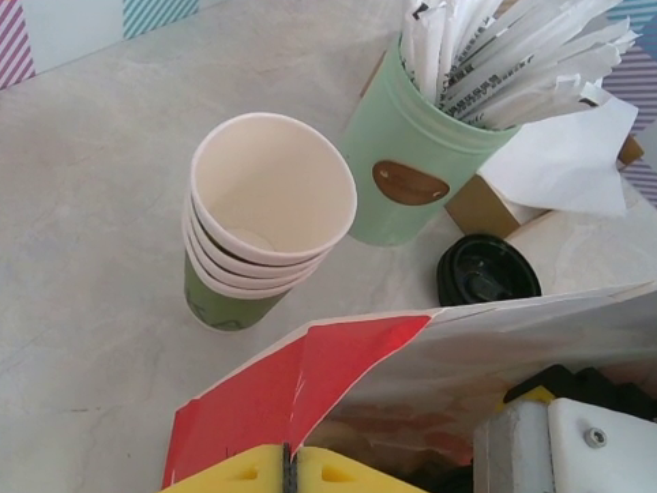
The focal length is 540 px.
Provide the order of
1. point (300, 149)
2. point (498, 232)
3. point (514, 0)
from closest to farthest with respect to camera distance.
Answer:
point (300, 149)
point (498, 232)
point (514, 0)

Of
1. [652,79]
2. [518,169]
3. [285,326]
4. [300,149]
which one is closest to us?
[300,149]

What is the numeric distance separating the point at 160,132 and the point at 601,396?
0.390 metres

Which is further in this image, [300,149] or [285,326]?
[285,326]

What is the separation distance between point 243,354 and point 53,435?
137mm

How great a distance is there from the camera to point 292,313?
41.8 centimetres

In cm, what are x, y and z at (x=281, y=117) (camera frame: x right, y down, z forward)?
(-2.6, -7.1, 29.7)

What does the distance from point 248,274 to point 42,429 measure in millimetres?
177

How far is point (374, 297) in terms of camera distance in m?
0.450

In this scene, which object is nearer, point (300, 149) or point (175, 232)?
point (300, 149)

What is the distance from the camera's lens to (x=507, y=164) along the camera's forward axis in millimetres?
518

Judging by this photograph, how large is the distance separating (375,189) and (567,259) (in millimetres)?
245

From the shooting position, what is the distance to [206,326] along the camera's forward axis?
38.9cm

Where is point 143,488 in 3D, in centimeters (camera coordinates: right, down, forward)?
(-11.8, 15.5, 32.5)

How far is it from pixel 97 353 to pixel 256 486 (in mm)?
320

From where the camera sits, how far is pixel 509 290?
0.473m

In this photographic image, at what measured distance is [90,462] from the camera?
0.322 m

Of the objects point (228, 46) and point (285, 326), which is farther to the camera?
point (228, 46)

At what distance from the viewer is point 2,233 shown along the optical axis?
36.9 cm

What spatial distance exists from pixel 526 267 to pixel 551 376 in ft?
0.991

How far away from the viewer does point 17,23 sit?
39.1 cm

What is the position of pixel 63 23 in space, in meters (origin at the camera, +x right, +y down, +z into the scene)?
(-0.213, -0.180, 0.423)

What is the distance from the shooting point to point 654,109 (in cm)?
65.3
